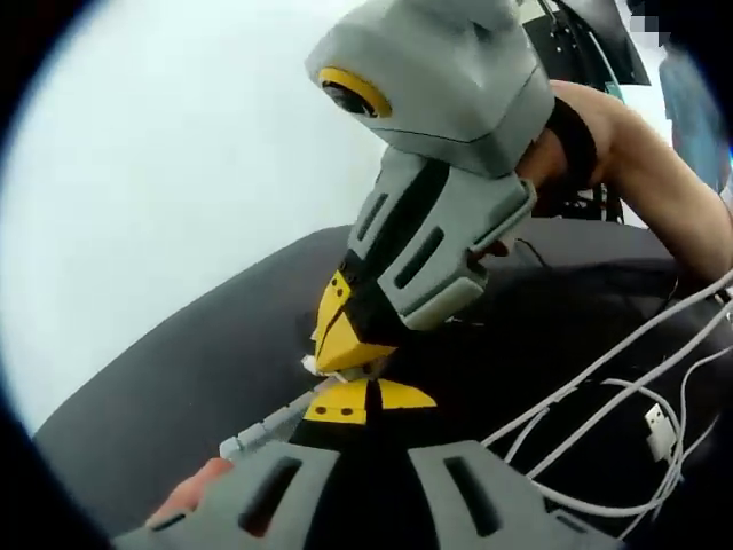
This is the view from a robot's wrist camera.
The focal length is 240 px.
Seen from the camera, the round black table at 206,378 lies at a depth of 5.5 in.
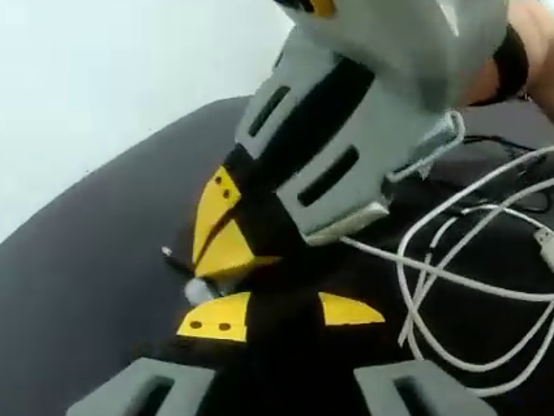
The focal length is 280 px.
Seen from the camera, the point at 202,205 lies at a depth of 5.1 in.
